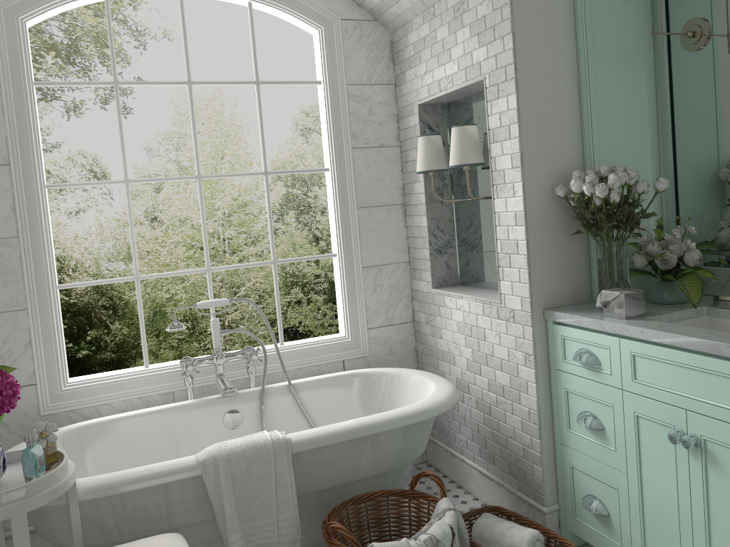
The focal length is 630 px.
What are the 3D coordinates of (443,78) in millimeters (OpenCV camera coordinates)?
(424, -906, 3399)

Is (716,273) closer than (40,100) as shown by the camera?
Yes

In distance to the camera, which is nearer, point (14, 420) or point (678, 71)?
point (678, 71)

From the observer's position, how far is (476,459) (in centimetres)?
349

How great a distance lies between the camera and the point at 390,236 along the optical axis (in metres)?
3.95

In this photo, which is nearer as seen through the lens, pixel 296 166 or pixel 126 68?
pixel 126 68

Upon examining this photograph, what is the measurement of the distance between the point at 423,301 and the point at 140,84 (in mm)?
2043

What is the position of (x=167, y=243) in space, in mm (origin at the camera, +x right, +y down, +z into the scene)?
(-2600, -49, 8331)

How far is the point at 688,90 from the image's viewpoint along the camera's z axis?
2.93m

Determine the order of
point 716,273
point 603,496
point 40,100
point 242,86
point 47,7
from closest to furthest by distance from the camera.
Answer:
point 603,496
point 716,273
point 47,7
point 40,100
point 242,86

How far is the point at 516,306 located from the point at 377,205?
1.24 meters

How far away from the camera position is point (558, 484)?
2.98 meters

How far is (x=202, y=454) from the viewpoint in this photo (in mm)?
2475

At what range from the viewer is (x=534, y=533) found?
8.17 ft

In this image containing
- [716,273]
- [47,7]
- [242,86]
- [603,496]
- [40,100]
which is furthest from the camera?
[242,86]

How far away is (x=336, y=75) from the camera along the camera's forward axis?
3784 millimetres

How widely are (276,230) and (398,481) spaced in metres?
6.22

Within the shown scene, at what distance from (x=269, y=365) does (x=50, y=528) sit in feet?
4.79

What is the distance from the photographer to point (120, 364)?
8.15 metres

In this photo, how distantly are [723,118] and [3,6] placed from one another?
11.2ft

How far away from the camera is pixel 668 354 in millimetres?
2302

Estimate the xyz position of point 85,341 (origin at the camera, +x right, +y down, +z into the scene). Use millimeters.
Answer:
(-3533, 1195, 7976)

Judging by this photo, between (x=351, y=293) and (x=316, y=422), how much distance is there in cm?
81
